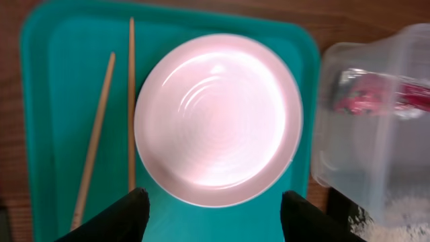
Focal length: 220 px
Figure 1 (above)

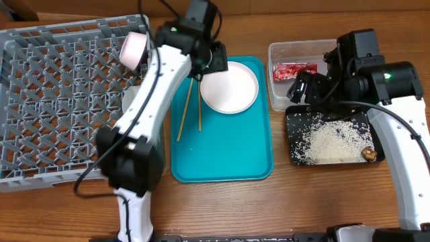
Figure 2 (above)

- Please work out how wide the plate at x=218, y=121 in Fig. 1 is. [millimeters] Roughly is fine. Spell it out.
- One hundred ninety-two millimetres
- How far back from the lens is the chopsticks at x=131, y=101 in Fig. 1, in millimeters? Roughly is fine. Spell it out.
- Two hundred twenty-seven millimetres
